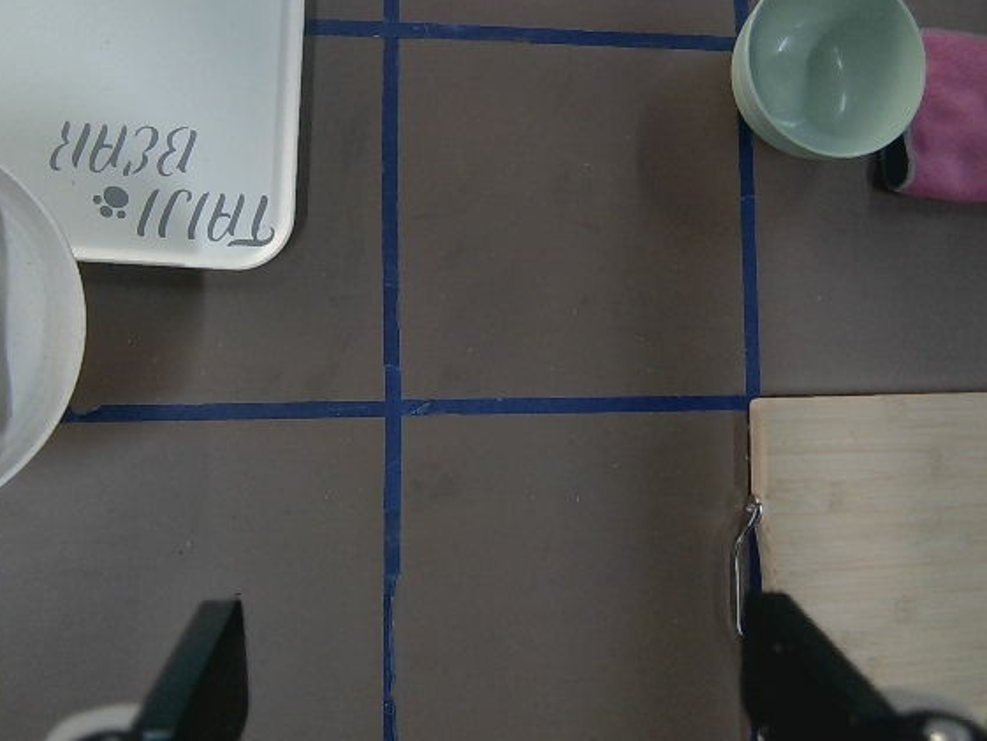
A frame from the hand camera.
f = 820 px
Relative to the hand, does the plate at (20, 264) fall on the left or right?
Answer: Left, no doubt.
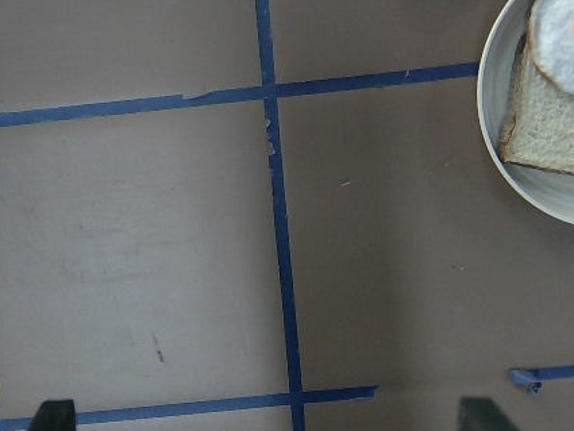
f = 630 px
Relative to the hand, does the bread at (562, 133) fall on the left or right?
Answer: Right, no doubt.
